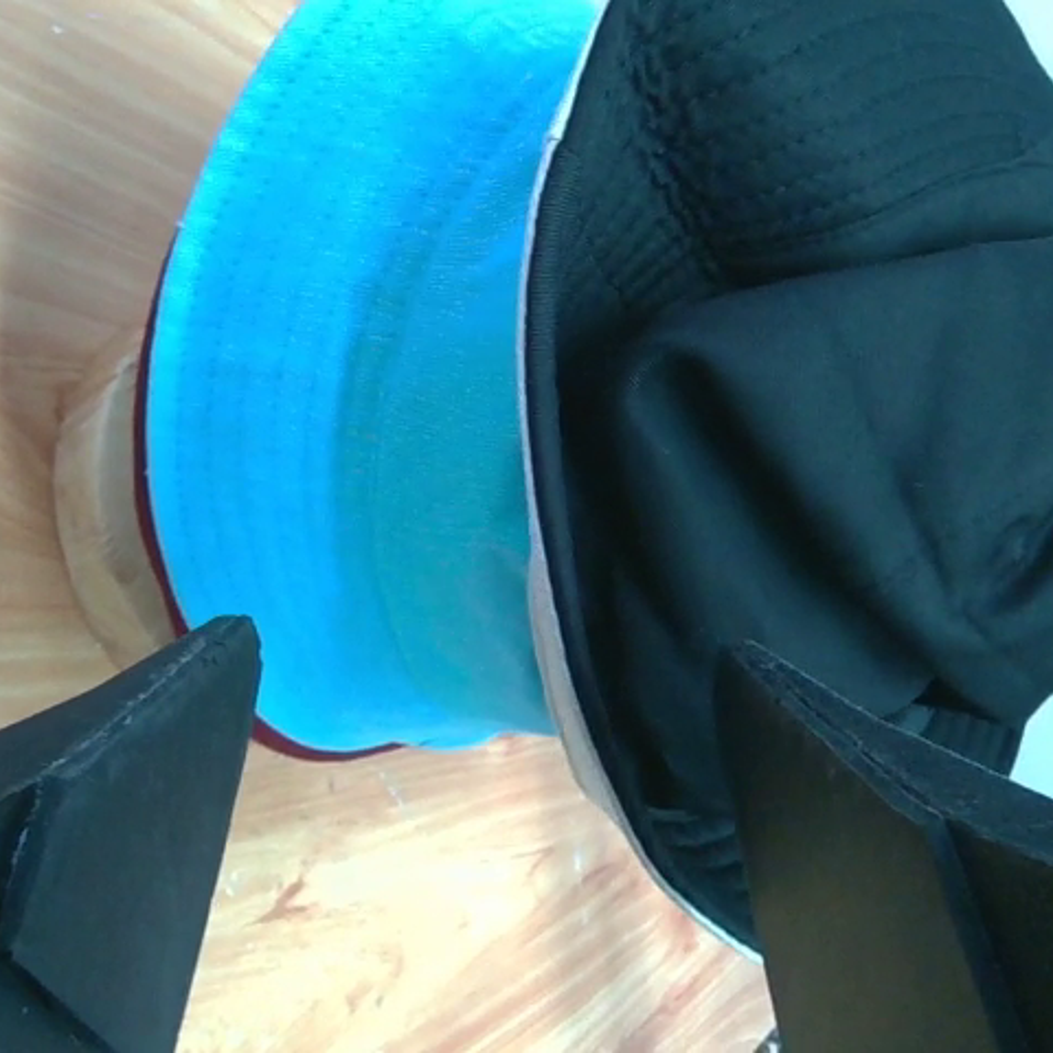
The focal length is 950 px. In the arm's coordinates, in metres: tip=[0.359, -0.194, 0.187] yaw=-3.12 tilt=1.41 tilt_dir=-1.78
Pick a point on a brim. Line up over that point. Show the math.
Brim: pixel (332, 439)
Spot straight below the gripper: (484, 653)
Gap right in the picture ≈ 0.009 m, ignoring height (the point only appears left of the landing spot because of the viewpoint)
Gap up in the picture ≈ 0.058 m
Picture right, in the arm's axes = (cos(yaw), sin(yaw)) = (cos(-3.12), sin(-3.12)) = (-1.000, -0.022)
Picture up, in the arm's axes = (-sin(yaw), cos(yaw)) = (0.022, -1.000)
Move = gap right · picture right + gap up · picture up = 0.009 · (-1.000, -0.022) + 0.058 · (0.022, -1.000) = (-0.008, -0.058) m
Target = tip + move = (0.359, -0.194) + (-0.008, -0.058) = (0.351, -0.252) m
Distance to move = √((-0.008)² + (-0.058)²) = 0.059 m
Lined up to begin with (within 0.02 m)? 0.059 ≥ 0.02, so no
